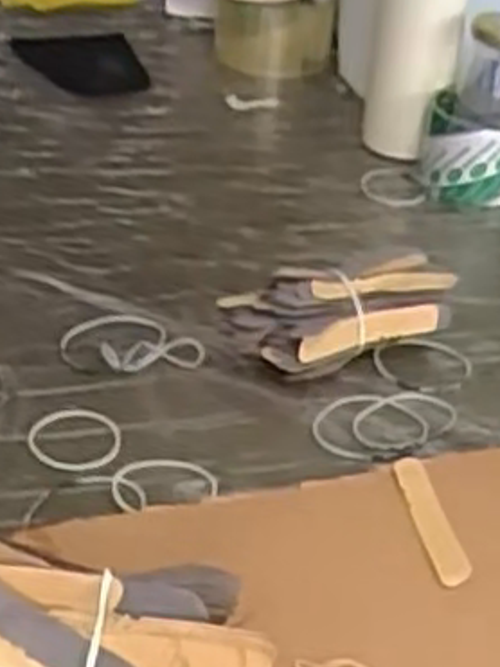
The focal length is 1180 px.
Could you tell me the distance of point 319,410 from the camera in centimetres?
63.3

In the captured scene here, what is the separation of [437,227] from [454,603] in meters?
0.379

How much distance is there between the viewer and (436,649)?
0.473 metres

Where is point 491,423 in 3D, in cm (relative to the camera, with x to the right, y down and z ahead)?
(13.1, 4.9, 62.8)

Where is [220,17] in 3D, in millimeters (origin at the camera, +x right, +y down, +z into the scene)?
(-24, -271, 1034)

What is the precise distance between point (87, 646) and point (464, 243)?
1.513 feet

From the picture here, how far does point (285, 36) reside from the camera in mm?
1020

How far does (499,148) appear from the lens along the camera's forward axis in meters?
0.823

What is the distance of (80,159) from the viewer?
0.878 m

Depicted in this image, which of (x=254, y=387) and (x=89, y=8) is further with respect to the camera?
(x=89, y=8)

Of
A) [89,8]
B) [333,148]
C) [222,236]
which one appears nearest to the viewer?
[222,236]

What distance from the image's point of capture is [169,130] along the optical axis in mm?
922

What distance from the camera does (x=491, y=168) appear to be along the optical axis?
0.829 meters

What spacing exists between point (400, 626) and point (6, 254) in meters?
0.379

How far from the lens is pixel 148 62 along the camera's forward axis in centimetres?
102.6

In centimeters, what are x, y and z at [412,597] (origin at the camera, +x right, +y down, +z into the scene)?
(7.0, 11.4, 49.9)

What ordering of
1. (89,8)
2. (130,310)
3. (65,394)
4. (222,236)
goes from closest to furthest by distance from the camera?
(65,394), (130,310), (222,236), (89,8)

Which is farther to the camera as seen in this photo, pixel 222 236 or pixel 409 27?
pixel 409 27

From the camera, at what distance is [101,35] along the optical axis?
1.092m

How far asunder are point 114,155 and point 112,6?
31.7 centimetres

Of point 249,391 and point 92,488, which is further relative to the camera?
point 249,391

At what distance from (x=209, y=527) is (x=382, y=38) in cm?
59.1

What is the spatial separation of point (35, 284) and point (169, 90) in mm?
313
